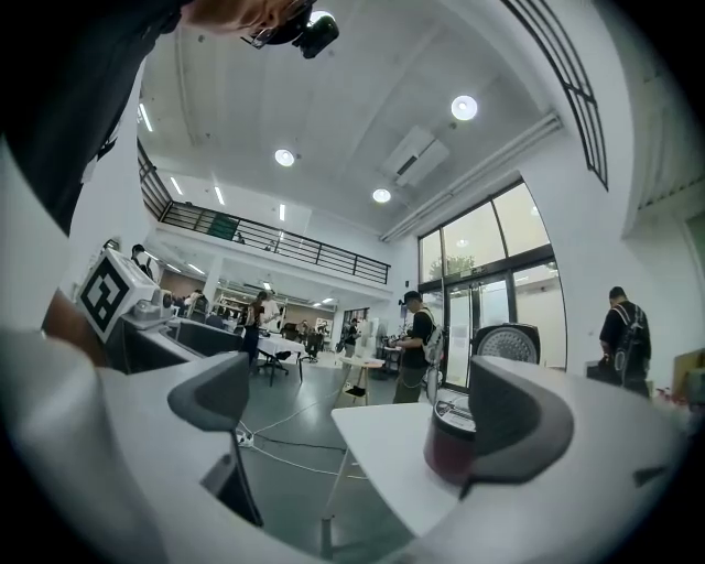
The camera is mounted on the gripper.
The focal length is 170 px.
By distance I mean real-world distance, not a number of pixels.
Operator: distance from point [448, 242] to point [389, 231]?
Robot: 217.7 centimetres
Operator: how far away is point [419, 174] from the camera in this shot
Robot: 381.1 centimetres
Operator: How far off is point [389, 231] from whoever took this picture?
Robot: 578.4 centimetres
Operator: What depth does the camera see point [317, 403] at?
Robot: 206.1 centimetres
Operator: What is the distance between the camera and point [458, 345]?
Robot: 323.3 centimetres
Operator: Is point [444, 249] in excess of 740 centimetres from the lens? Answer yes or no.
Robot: no
